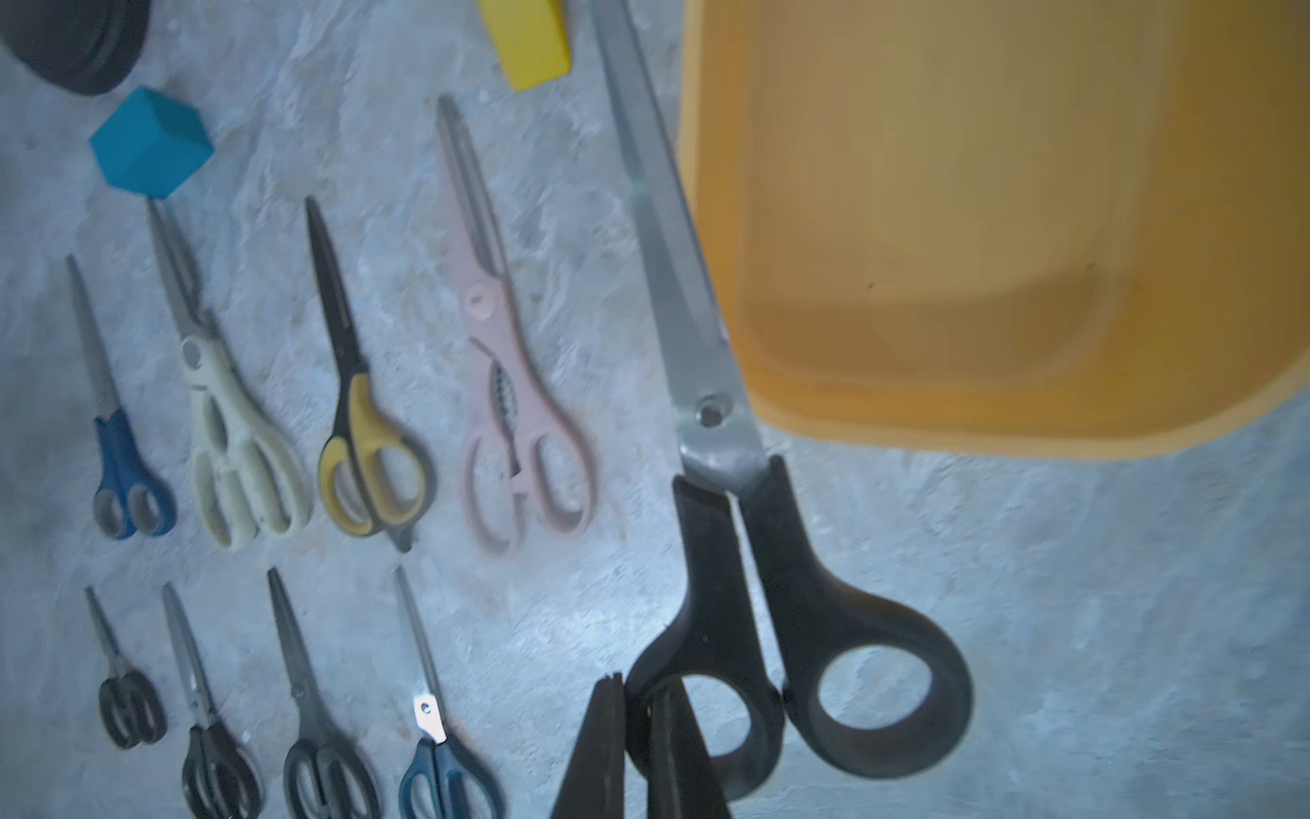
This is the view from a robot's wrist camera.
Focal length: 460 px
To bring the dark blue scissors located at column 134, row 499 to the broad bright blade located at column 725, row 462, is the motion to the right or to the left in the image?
right
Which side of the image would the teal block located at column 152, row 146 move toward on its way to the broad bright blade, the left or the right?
right
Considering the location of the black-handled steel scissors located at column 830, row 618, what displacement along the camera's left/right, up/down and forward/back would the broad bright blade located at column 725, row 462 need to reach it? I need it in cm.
right 2.0, down 2.8, forward 0.2
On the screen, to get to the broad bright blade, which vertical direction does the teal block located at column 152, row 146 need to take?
down
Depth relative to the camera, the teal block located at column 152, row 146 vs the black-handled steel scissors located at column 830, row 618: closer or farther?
farther
